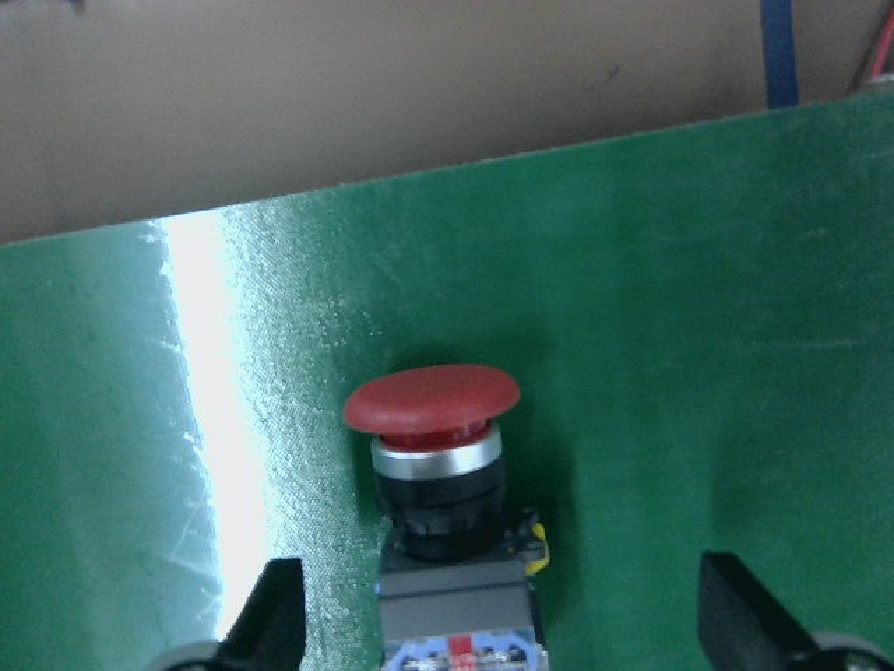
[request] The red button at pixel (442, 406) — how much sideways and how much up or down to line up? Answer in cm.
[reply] Left: 1.3cm; up: 4.4cm
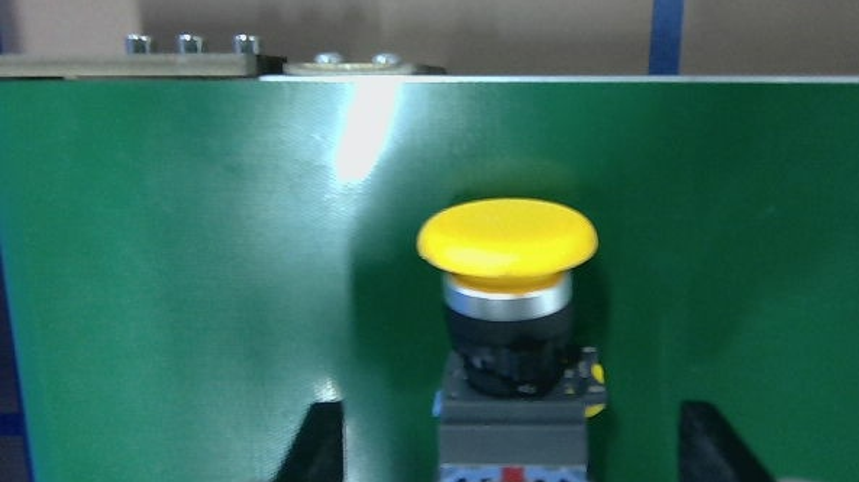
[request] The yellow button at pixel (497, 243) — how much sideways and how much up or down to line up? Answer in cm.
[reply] Left: 0.6cm; up: 4.6cm
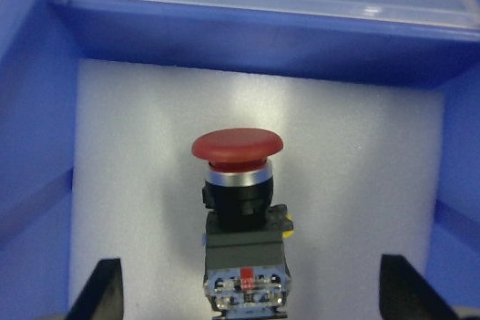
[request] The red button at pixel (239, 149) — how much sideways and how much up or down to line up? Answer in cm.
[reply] Left: 0.3cm; up: 4.2cm
